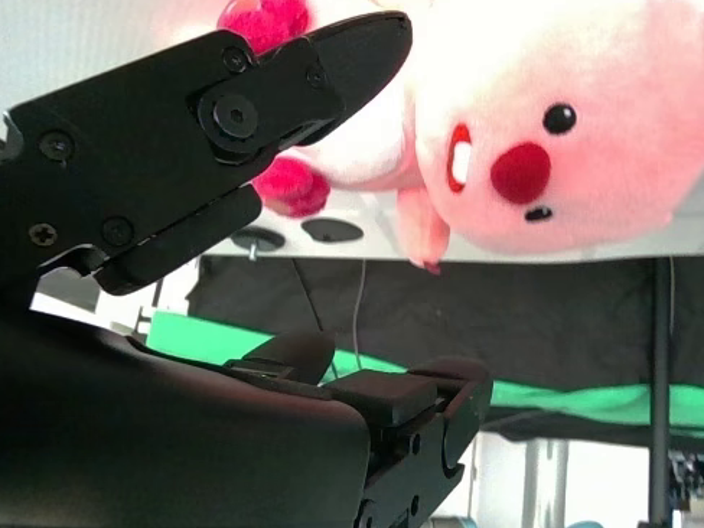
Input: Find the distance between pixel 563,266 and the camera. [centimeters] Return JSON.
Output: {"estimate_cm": 81.9}
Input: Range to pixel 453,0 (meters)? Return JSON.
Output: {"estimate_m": 0.199}
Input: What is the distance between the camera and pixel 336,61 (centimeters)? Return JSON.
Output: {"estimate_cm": 10.1}
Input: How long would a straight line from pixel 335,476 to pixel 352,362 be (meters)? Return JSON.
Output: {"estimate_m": 0.808}
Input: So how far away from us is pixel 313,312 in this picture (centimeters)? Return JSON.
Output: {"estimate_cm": 91.4}
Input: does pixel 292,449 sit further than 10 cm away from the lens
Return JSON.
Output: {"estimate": false}
